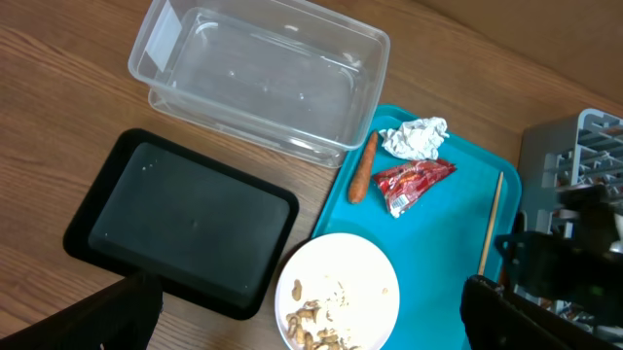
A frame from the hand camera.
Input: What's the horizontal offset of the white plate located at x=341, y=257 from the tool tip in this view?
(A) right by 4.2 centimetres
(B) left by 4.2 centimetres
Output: A
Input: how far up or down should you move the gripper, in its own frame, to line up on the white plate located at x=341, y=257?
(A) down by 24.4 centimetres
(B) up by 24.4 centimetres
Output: A
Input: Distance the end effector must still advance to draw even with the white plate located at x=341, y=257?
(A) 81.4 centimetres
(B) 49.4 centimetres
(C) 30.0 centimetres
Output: C
